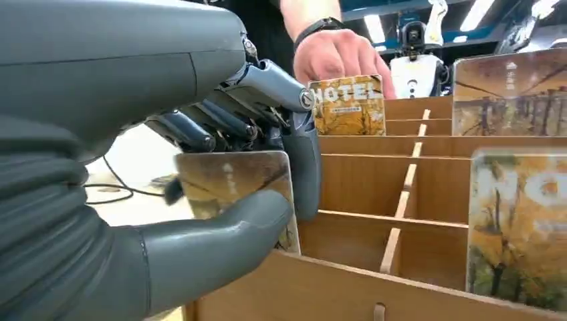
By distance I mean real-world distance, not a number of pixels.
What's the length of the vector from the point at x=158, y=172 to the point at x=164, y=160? 3.3 cm
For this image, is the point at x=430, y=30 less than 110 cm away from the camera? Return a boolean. false
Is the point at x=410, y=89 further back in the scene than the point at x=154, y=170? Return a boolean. true
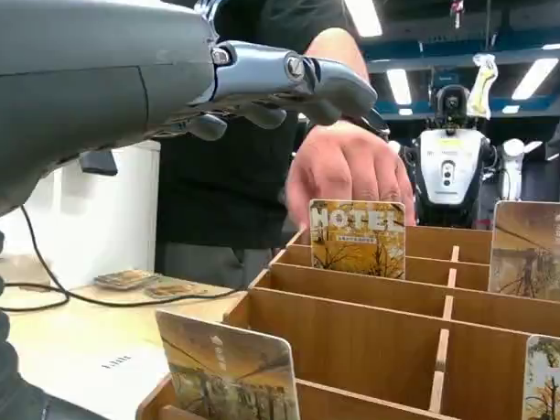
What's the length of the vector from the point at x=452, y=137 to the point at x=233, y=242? 162.8 cm
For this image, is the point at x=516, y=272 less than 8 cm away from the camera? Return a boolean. false
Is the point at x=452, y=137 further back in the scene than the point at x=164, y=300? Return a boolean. true
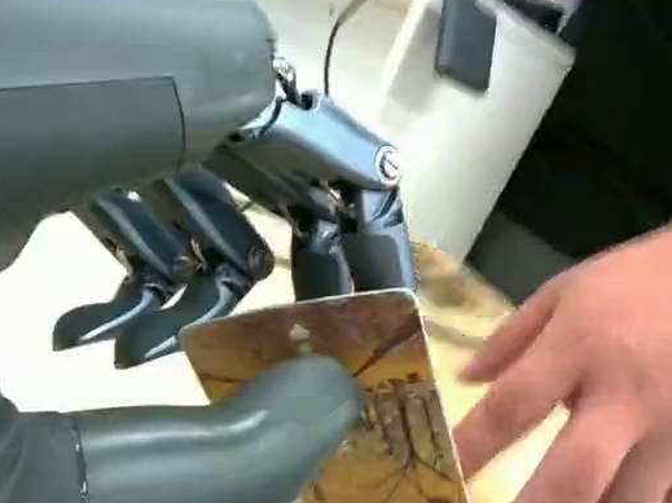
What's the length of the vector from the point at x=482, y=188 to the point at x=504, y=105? 9.2 cm
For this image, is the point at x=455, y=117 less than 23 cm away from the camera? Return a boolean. false
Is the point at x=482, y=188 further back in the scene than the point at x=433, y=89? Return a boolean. true
